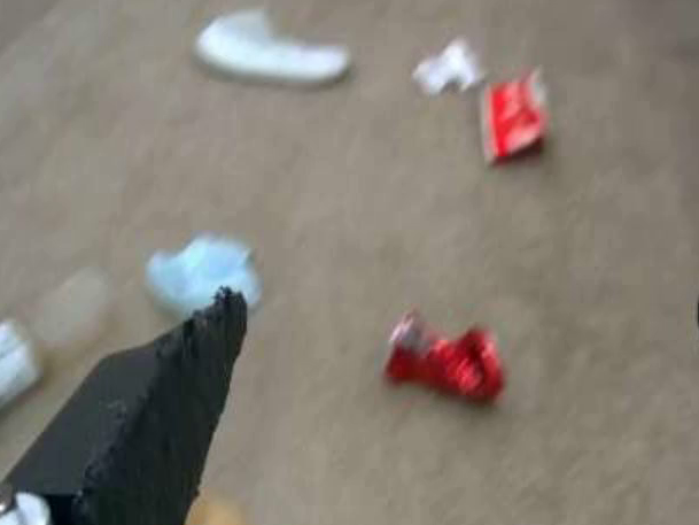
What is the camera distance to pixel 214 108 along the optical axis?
0.917 m

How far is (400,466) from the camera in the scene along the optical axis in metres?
0.512

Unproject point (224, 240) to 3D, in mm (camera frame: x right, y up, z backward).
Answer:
(-151, 19, -721)

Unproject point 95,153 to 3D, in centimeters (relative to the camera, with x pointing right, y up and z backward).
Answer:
(-35.1, 11.3, -84.8)

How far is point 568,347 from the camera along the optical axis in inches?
23.14

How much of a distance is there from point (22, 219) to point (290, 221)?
33.0 centimetres

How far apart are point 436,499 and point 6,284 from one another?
0.524 m

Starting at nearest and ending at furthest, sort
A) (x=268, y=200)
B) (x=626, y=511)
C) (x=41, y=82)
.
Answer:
(x=626, y=511) → (x=268, y=200) → (x=41, y=82)

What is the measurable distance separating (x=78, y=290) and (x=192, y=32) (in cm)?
52.2

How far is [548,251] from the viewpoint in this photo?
684 millimetres

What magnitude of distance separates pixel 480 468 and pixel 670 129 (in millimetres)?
608

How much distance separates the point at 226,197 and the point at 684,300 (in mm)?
591

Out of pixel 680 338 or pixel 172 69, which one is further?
pixel 172 69

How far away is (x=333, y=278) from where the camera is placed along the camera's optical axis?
0.672 meters

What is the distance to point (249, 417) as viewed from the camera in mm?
558

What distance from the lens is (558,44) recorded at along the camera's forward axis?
3.393ft

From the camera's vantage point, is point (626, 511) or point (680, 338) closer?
point (626, 511)

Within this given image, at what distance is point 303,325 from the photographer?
2.060ft

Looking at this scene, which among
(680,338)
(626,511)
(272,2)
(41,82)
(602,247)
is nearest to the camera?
(626,511)

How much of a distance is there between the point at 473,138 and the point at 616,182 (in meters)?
0.217

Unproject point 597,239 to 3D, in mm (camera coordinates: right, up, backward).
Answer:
(324, 24, -695)

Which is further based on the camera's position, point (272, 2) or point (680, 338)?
point (272, 2)

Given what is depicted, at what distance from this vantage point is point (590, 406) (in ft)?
1.764
